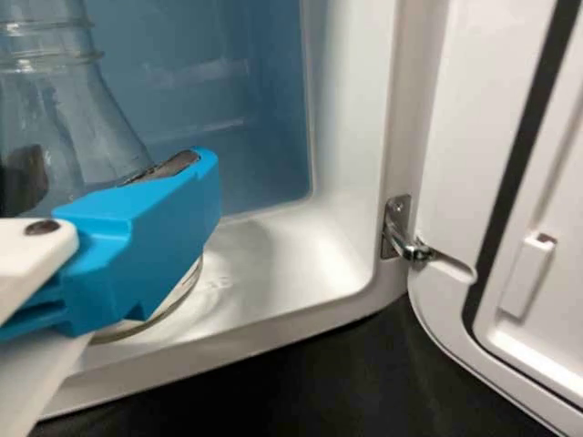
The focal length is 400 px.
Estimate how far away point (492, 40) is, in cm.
11.2
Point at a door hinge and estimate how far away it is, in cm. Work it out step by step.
Position in the image: (397, 243)
Endpoints: (407, 195), (407, 259)
Size in the image = 259 - 195 = 64 px
Actual size ≈ 2.7 cm
Distance = focal length · actual size / size in the image = 400 · 2.7 / 64 = 16.9 cm
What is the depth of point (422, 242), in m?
0.168
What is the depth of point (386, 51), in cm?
13.4
